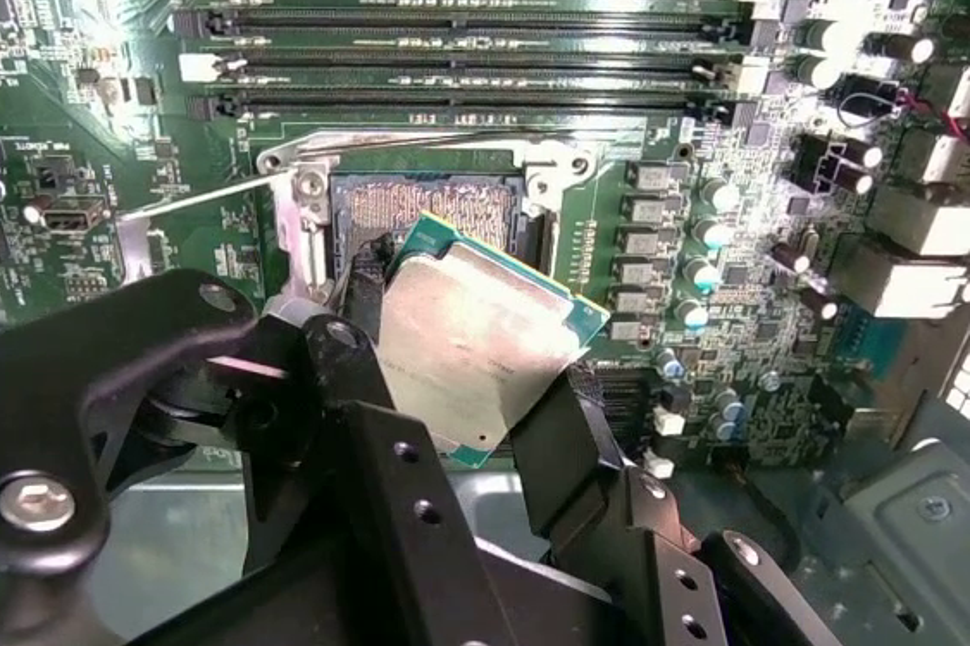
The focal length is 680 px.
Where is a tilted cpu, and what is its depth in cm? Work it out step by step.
Position in the image: (476, 329)
Edges: (383, 297), (543, 393)
Size in pixels = sqrt((543 - 383)^2 + (393 - 297)^2) = 187 px
True size: about 4.1 cm
Distance = focal length * true size / size in pixels = 680 * 4.1 / 187 = 14.9 cm
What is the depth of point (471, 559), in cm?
7.6
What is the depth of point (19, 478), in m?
0.065
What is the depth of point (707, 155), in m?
0.209
